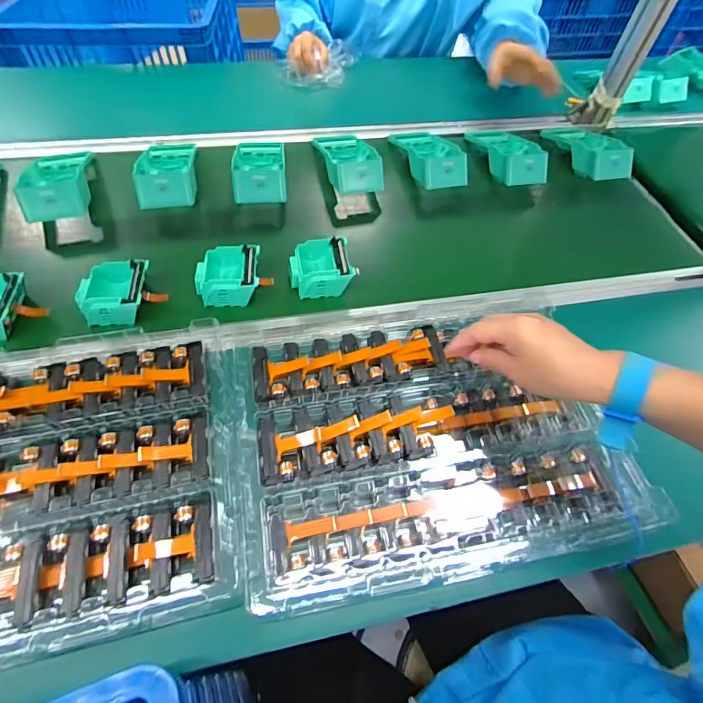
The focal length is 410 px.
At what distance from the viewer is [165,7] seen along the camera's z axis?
4.674 feet

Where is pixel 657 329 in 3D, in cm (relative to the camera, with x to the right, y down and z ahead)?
(54.2, -3.9, 72.5)

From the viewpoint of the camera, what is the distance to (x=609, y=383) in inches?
12.38

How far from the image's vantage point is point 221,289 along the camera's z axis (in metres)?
0.509

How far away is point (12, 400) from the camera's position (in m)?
0.399

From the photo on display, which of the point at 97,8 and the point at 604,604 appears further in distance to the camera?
the point at 97,8

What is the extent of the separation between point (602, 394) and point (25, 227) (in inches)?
30.31

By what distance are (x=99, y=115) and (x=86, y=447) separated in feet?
3.243

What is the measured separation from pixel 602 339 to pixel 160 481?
2.659 feet

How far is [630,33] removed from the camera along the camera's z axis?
782 mm

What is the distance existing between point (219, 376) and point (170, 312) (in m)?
0.165

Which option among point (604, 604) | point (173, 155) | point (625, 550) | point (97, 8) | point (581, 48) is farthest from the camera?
point (581, 48)

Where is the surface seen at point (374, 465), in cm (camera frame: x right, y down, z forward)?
(2.2, 10.8, 38.8)

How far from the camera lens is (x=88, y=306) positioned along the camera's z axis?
48.6 centimetres

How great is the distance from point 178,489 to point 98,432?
0.102 meters

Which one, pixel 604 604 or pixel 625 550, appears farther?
pixel 604 604

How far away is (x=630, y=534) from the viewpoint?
1.225ft

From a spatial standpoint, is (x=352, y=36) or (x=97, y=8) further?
(x=97, y=8)

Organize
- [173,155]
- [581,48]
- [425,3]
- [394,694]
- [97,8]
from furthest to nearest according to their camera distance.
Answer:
[581,48], [97,8], [425,3], [173,155], [394,694]

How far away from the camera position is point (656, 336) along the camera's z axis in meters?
0.728

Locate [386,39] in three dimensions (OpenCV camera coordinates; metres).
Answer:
(0.087, -0.782, 1.027)

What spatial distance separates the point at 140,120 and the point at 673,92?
133.8 centimetres

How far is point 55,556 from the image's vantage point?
0.337 m
